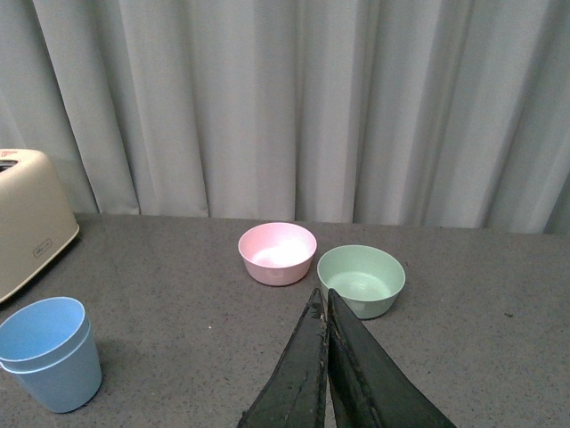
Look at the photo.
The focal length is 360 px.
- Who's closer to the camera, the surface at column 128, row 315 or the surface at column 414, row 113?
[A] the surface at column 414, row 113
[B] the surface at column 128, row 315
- [B] the surface at column 128, row 315
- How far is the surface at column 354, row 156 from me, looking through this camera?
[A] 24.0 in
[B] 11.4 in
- [A] 24.0 in
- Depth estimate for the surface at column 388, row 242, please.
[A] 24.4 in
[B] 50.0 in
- [A] 24.4 in
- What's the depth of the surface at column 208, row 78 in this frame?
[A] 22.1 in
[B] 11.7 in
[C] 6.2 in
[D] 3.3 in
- [A] 22.1 in
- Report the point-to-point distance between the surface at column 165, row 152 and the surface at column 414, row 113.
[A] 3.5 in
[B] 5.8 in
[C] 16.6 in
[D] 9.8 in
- [C] 16.6 in
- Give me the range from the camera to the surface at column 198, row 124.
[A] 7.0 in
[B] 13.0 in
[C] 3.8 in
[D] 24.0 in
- [D] 24.0 in
